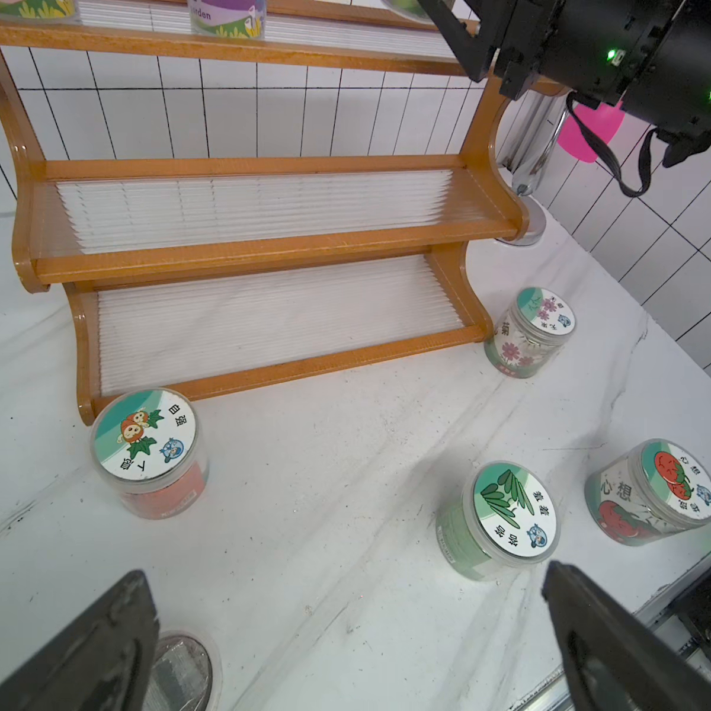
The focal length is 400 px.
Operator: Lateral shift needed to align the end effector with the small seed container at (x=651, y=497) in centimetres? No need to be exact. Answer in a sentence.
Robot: The lateral offset of the small seed container at (x=651, y=497) from the gripper fingertips is 30 cm right.
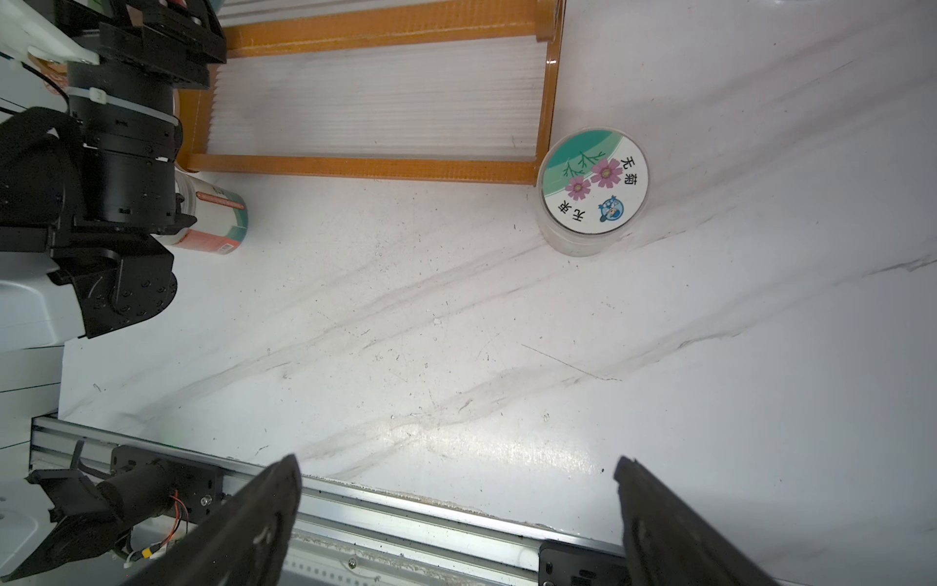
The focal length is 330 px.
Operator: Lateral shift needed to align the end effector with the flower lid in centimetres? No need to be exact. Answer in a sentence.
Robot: The lateral offset of the flower lid from the gripper fingertips is 10 cm right.
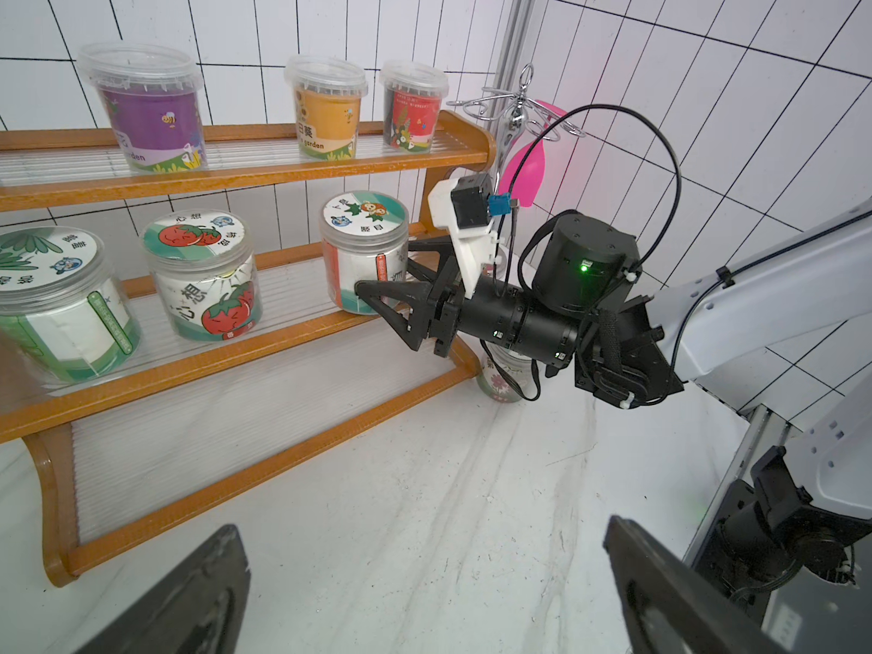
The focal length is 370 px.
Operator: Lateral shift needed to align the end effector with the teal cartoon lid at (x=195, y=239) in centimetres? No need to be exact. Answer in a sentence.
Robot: The lateral offset of the teal cartoon lid at (x=195, y=239) from the gripper fingertips is 19 cm left.
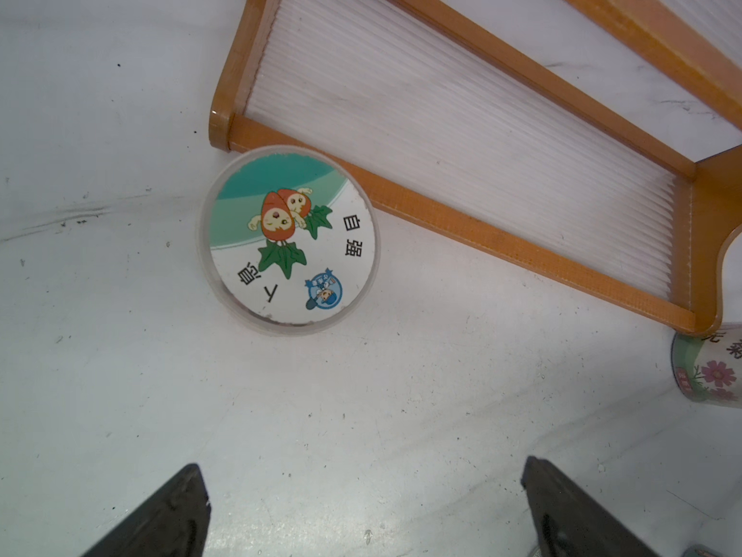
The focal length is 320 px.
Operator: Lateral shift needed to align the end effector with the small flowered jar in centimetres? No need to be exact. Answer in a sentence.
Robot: The lateral offset of the small flowered jar from the gripper fingertips is 35 cm right.
